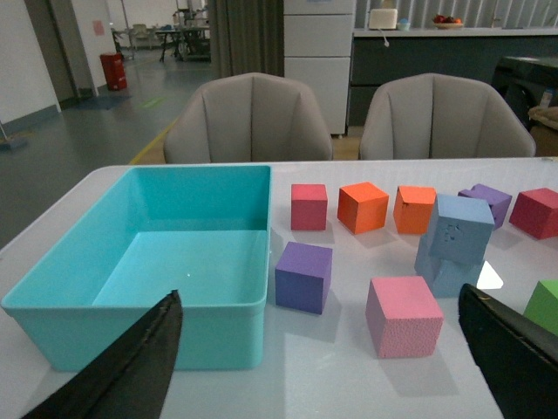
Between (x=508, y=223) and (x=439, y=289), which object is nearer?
(x=439, y=289)

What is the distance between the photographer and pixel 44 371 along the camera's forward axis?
366mm

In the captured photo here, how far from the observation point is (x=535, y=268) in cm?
50.1

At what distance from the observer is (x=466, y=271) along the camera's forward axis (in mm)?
427

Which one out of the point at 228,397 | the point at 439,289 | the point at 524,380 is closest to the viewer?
the point at 524,380

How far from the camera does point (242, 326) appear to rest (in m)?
0.318

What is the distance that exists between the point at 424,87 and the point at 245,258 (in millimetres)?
827

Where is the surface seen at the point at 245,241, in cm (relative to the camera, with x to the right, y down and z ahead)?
(-5.4, 4.3, 56.6)

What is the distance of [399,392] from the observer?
0.342 m

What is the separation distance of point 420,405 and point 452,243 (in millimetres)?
181

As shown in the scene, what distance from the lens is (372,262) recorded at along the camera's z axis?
51.9 centimetres

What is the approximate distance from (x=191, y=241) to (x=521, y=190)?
2.205 feet

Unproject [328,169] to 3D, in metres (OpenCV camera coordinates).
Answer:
(0.116, -0.106, 0.821)

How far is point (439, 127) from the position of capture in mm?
1040

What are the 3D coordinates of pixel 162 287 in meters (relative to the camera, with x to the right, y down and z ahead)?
(-0.159, 0.099, 0.475)

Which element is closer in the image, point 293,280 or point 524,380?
point 524,380

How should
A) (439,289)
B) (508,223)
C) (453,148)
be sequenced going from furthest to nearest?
(453,148) → (508,223) → (439,289)

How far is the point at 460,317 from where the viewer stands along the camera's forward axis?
99 millimetres

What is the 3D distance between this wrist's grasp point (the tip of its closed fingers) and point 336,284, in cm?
39.2

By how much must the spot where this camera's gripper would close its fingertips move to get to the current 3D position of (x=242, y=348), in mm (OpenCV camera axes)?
(-44, 109, 237)

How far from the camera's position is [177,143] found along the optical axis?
979 mm

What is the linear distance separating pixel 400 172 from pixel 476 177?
0.542 feet

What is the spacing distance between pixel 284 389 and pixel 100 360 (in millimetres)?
313

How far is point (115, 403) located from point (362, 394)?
1.075 feet

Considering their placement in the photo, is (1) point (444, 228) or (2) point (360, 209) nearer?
(1) point (444, 228)

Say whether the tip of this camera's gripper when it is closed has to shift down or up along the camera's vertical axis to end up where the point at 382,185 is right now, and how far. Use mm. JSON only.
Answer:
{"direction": "up", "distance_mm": 84}

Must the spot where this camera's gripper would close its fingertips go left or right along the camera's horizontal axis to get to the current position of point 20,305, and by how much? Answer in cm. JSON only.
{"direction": "left", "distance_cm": 25.4}
